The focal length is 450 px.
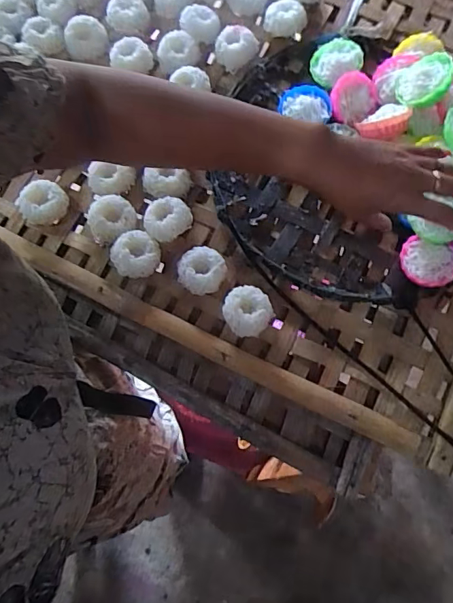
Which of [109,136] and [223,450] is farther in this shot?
[223,450]

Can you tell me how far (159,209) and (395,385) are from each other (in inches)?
12.42

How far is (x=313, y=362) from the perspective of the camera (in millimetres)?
479

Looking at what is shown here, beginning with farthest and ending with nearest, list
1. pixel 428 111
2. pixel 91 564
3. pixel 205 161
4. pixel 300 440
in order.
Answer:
pixel 91 564
pixel 428 111
pixel 300 440
pixel 205 161

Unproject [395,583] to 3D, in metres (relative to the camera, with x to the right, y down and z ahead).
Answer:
(0.512, 0.857, 1.357)

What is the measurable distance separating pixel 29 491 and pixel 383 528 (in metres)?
1.304

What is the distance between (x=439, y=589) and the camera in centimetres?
132.3

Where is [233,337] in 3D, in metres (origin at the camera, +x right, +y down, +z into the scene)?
(0.008, 0.039, 0.489)

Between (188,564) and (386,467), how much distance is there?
659 mm

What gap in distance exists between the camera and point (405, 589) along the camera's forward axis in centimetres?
134.0

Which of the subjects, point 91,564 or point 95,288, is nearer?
point 95,288

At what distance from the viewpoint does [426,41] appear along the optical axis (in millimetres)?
532

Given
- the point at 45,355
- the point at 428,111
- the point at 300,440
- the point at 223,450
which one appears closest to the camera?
the point at 45,355

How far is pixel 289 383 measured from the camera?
46.6 centimetres

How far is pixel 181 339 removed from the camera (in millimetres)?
481

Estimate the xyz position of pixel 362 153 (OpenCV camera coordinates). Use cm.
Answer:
(12.0, -13.1, 39.6)

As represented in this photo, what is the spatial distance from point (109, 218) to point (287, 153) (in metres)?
0.214

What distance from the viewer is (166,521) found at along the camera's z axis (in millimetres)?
1334

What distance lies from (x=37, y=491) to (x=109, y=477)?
0.189 metres

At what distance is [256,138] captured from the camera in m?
0.386

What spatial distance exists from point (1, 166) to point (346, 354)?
36.3cm

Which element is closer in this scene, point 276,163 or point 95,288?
point 276,163

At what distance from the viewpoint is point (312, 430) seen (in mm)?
477
